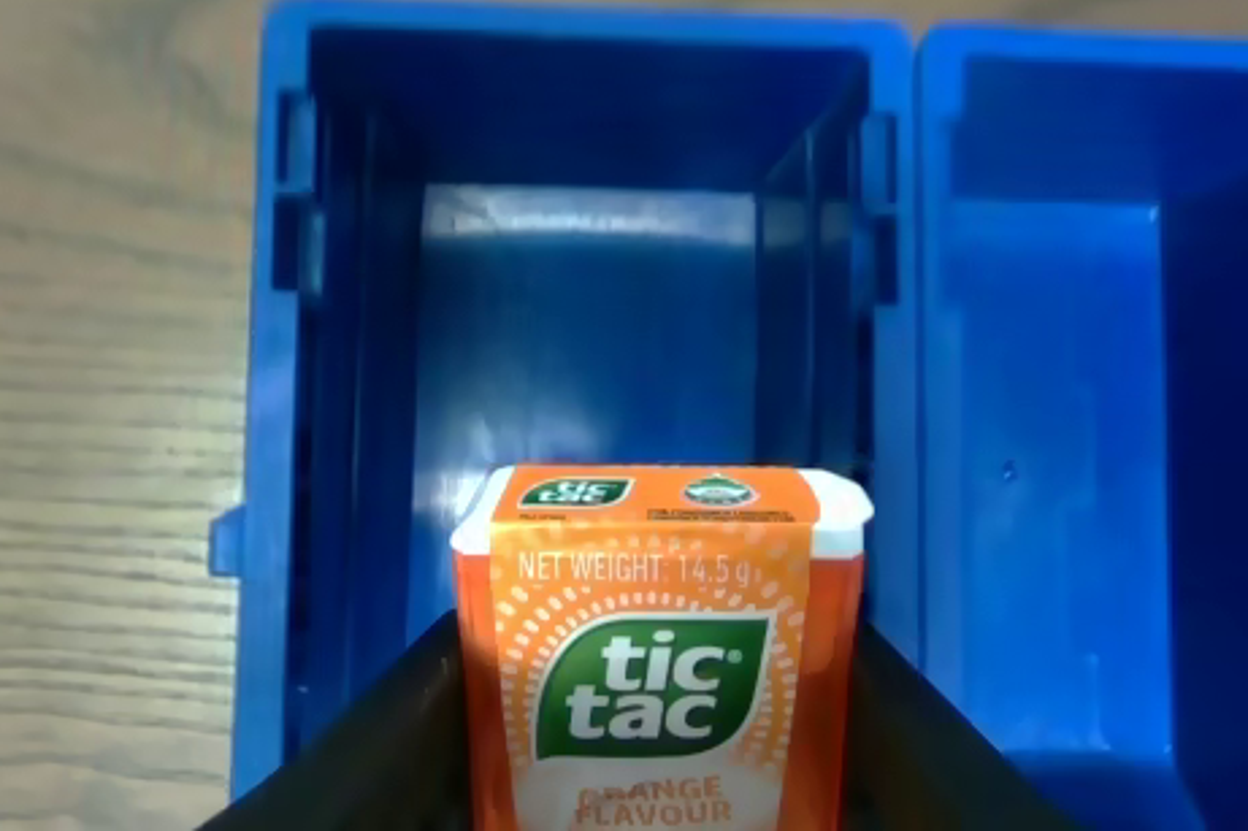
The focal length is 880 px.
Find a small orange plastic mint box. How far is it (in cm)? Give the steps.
Location: (664, 667)
Edges: (464, 648), (848, 648)
Size in the image = 848 - 464 = 384 px
Actual size: about 3.4 cm
Distance from the camera = focal length * actual size / size in the image = 880 * 3.4 / 384 = 7.8 cm
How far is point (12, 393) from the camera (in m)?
0.202
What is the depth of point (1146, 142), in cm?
17.3
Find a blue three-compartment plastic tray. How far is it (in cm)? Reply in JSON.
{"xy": [591, 33], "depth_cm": 13.4}
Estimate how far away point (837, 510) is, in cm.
7.5
